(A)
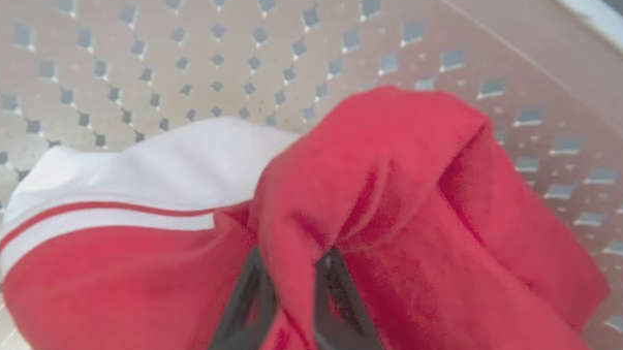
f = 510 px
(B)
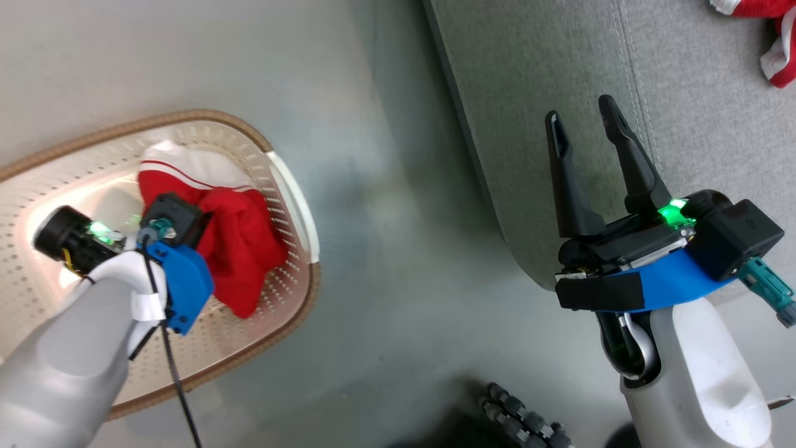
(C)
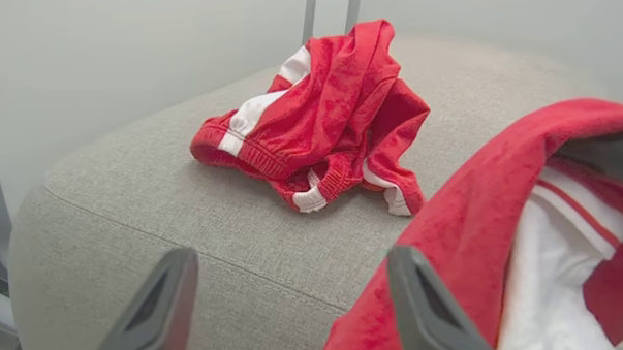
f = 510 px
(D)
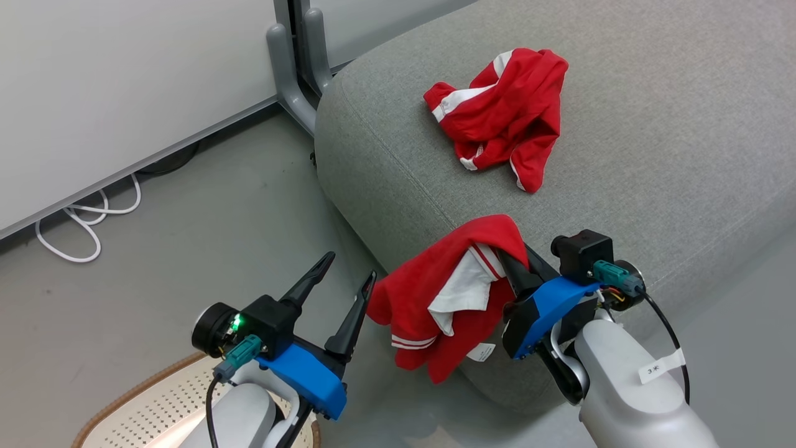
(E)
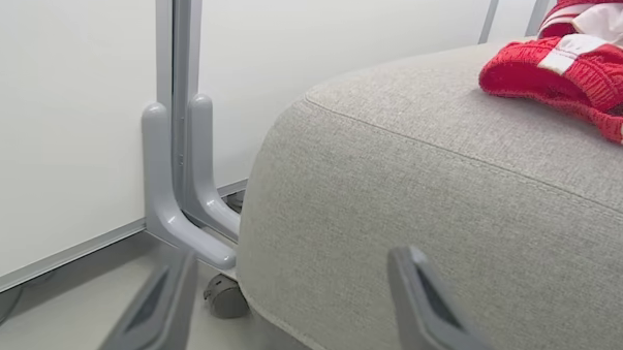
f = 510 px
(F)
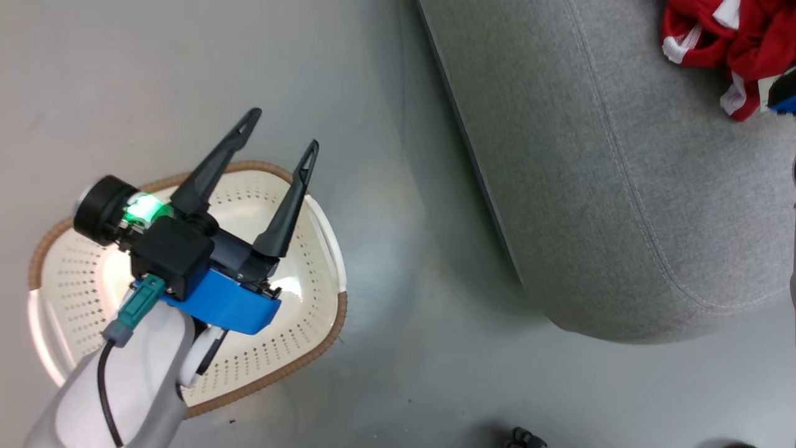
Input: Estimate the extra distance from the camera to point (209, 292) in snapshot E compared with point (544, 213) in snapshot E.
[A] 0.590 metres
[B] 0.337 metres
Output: B
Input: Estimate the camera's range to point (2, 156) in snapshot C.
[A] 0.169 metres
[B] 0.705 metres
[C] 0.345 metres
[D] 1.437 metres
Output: B
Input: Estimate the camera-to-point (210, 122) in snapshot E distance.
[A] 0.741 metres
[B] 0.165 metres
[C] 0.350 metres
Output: A
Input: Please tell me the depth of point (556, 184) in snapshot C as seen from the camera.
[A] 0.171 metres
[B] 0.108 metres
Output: A
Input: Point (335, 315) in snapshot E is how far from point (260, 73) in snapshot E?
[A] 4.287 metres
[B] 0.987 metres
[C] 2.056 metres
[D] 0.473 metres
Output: D
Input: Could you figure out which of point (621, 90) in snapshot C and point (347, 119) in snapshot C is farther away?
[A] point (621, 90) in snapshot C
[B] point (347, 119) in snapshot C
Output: A
